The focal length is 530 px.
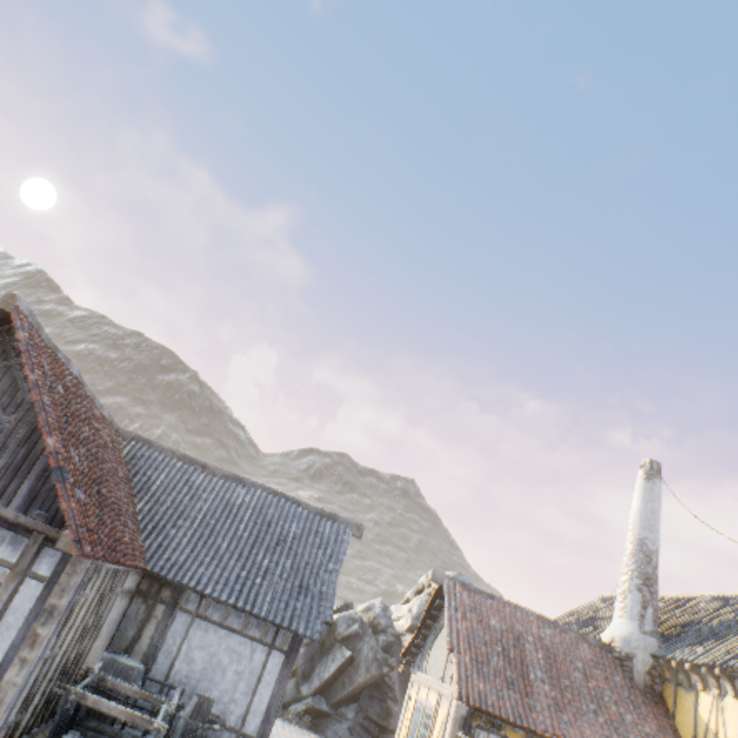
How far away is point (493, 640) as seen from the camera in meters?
15.3

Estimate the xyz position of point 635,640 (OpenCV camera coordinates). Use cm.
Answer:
(785, 807, 1662)

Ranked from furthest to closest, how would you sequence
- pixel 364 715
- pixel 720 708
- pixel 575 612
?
pixel 575 612, pixel 364 715, pixel 720 708

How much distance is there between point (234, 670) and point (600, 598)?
60.6ft

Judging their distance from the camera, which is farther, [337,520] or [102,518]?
[337,520]

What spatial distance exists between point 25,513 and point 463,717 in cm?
1125

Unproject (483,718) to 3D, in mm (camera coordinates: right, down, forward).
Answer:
(2759, 8576, 13581)

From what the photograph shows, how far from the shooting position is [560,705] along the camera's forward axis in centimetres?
1448

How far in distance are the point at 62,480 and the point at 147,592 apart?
6.40m

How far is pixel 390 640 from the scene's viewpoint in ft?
74.0

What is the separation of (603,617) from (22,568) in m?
21.3

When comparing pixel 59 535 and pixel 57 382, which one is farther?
pixel 57 382

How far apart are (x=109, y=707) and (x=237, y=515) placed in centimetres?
617

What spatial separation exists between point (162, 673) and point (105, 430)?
18.9 feet

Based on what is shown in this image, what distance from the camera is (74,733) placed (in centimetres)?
946

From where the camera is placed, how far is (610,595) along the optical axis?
24745 millimetres

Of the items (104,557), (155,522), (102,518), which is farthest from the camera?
(155,522)

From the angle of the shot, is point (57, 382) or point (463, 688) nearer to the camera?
point (57, 382)

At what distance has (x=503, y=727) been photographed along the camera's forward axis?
44.6 ft

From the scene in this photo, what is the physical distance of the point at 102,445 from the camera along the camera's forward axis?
11.7m

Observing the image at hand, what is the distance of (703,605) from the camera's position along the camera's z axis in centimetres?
1877

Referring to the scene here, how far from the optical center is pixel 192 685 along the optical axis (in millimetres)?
12229

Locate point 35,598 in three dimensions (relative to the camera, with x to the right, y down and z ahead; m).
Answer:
(-4.93, 3.39, 7.72)
